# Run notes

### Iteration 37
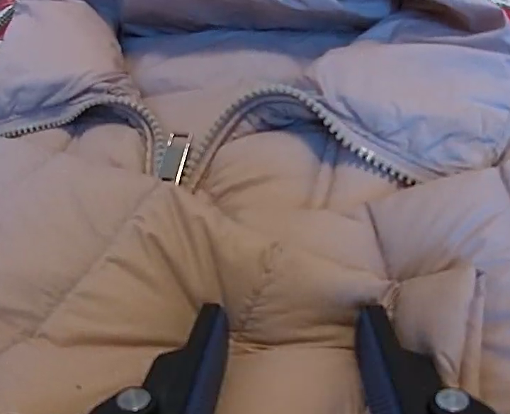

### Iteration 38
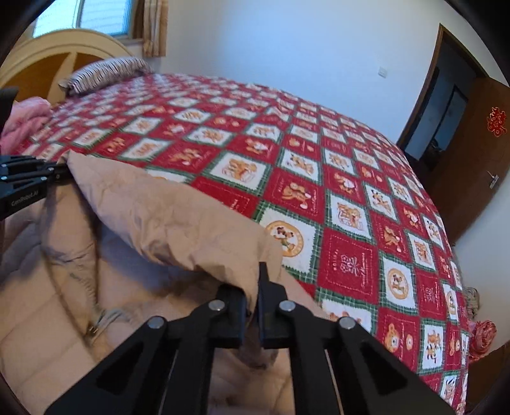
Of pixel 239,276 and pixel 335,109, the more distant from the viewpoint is pixel 335,109.
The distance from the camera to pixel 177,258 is 10 cm.
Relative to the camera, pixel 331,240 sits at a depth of 25 cm.
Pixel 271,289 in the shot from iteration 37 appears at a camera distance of 12 cm.
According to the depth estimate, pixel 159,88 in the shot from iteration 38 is 65 cm from the camera.
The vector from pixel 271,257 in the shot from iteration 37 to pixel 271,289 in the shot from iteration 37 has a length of 1 cm.
